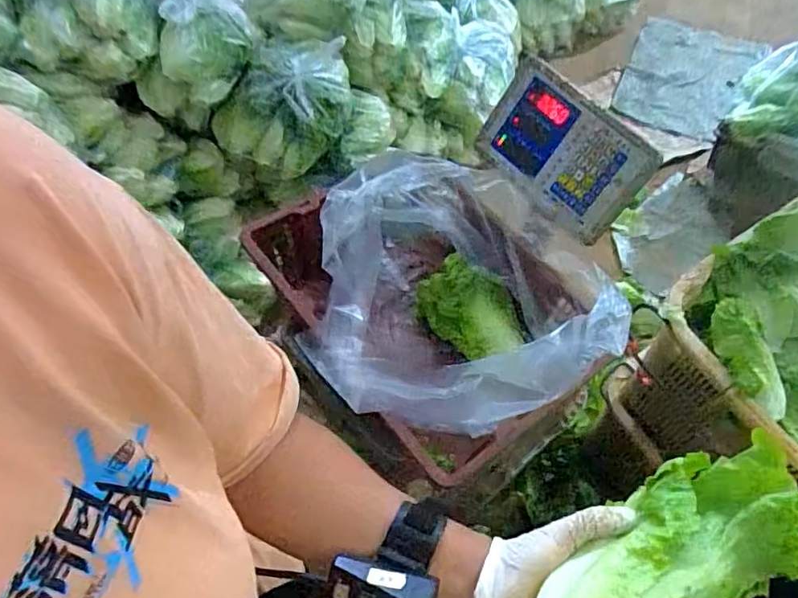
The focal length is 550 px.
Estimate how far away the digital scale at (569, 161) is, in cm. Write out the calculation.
Edge pixels: (500, 100), (629, 204)
Physical span ≈ 23.1 cm
Apparent span = √((629 − 500)² + (204 − 100)²) = 166 px
Depth = focal length × physical span ÷ apparent span = 550 × 23.1 ÷ 166 = 76.5 cm
